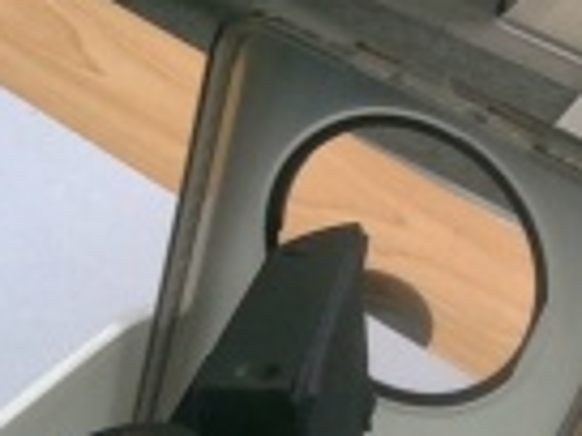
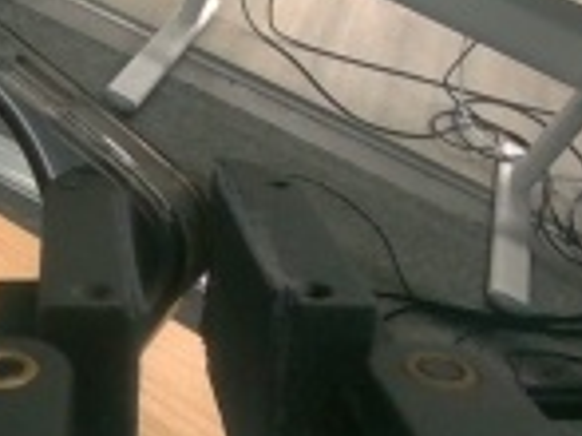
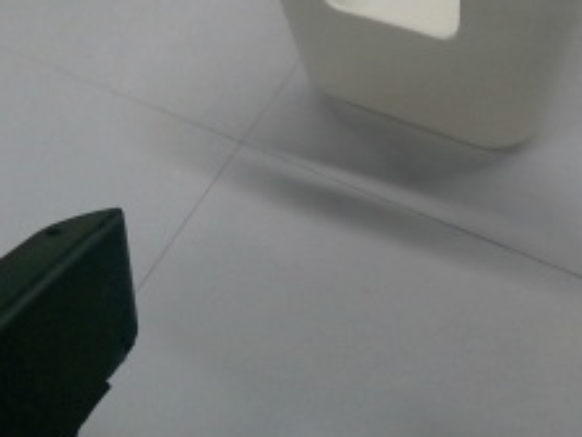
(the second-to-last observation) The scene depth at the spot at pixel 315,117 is 1.789 meters.
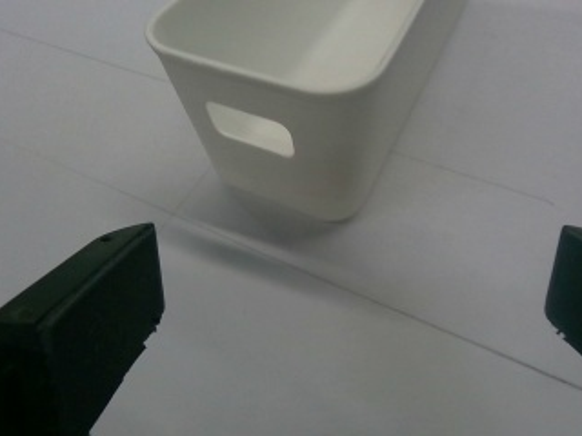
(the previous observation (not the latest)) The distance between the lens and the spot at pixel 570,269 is 0.165 meters.
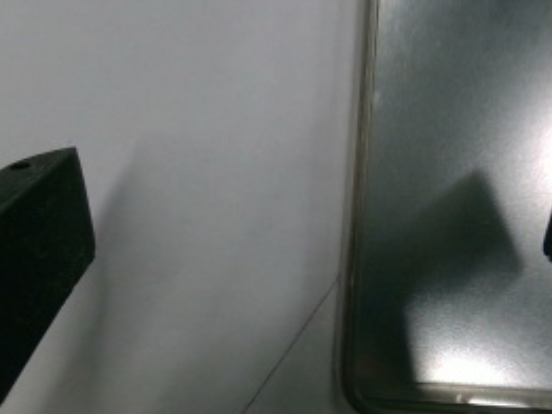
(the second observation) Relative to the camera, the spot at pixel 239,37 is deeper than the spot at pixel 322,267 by 1.790 meters.
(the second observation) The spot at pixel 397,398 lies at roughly 0.071 meters from the camera.
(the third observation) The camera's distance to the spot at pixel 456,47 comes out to 0.144 meters.
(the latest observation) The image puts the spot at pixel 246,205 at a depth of 0.104 meters.
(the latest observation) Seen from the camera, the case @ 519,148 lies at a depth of 0.103 meters.
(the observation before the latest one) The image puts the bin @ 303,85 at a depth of 0.130 meters.
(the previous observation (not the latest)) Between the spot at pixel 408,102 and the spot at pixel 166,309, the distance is 0.176 meters.
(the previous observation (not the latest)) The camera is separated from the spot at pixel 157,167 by 0.250 meters.
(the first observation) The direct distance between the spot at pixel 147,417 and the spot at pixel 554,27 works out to 1.704 meters.
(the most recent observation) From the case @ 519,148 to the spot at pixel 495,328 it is 0.041 meters.
